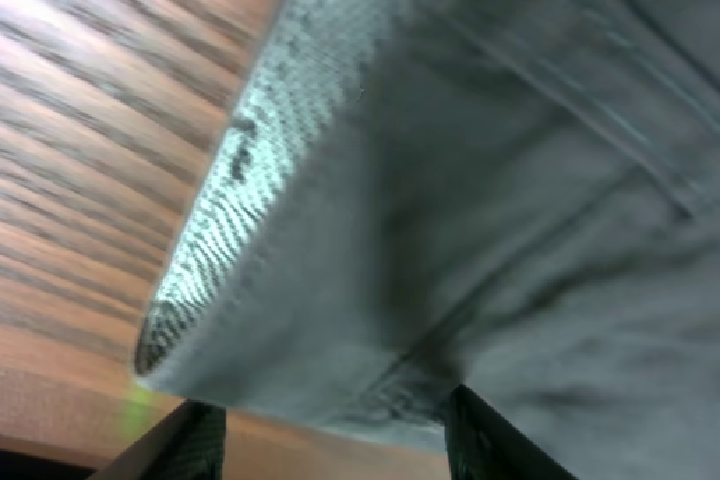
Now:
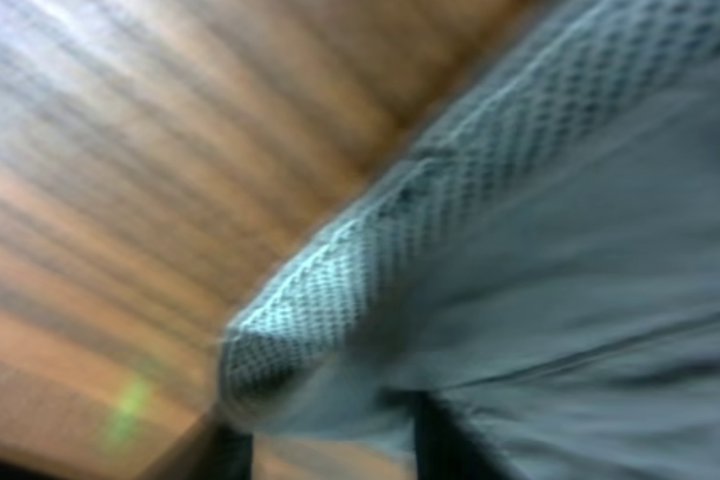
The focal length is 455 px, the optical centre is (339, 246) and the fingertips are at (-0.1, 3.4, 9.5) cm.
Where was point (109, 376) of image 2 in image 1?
[105, 368]
